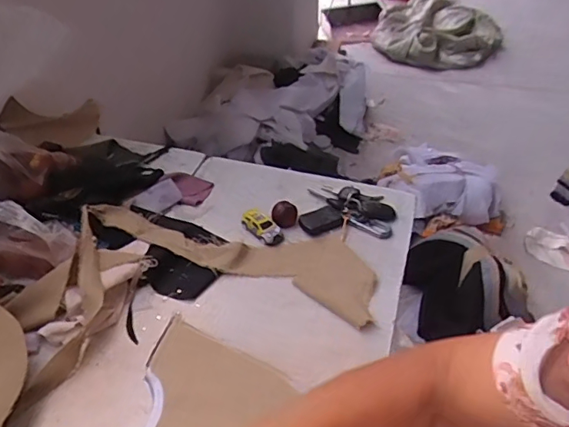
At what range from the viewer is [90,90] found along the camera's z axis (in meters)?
1.31

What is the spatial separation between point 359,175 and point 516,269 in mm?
505

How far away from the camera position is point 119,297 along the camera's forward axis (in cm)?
57.3

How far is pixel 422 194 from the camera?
1254 millimetres

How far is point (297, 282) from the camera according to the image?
59.9 cm

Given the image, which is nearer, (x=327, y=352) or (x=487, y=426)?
(x=487, y=426)

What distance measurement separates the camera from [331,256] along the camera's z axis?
63.1 cm

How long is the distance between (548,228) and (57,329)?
47.16 inches

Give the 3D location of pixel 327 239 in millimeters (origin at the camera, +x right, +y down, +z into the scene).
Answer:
(56, 34, 654)

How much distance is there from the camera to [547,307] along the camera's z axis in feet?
3.77

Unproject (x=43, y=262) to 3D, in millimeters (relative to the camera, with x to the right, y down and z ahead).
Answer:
(-268, 54, 552)

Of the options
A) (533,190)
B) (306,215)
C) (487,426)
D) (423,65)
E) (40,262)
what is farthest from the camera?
(423,65)

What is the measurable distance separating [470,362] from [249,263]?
33.4 centimetres

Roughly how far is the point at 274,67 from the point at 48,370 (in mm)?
1410

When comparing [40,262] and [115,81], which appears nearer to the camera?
[40,262]

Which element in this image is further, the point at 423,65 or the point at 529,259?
the point at 423,65

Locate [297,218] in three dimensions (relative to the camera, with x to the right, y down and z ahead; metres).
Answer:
(0.018, 0.007, 0.670)

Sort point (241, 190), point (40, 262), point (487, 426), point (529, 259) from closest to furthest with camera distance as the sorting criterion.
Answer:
point (487, 426) < point (40, 262) < point (241, 190) < point (529, 259)

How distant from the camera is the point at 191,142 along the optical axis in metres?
1.48

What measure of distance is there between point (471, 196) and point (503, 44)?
123.8cm

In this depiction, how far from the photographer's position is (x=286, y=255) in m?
0.64

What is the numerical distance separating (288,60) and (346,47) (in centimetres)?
50.3

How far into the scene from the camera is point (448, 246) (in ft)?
3.49
